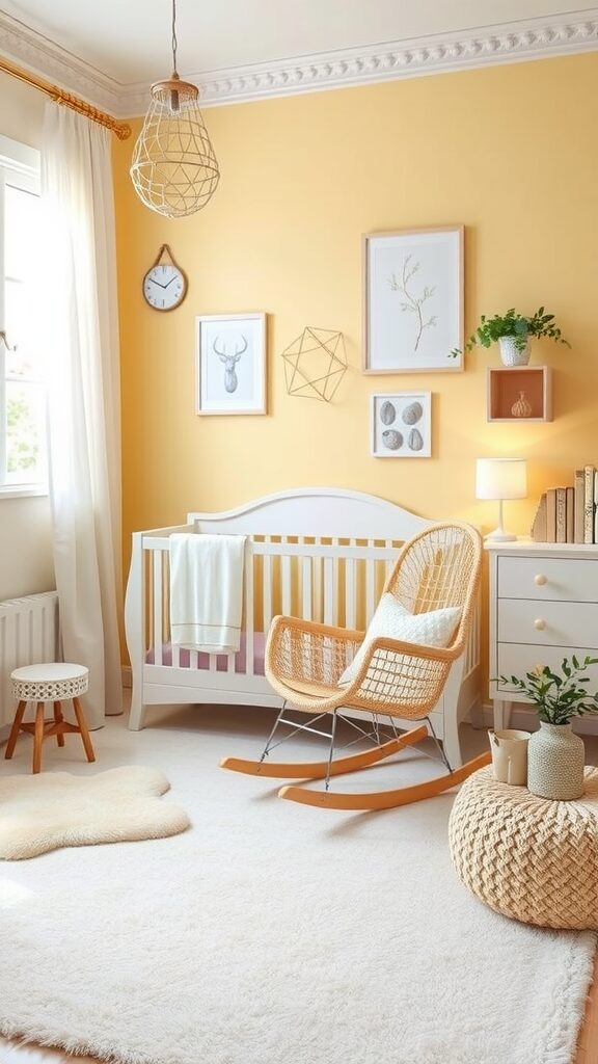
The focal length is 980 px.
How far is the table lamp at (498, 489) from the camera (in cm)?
360.7
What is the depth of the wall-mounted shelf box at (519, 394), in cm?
376.2
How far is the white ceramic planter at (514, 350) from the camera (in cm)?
366.2
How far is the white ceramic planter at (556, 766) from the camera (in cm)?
234.8
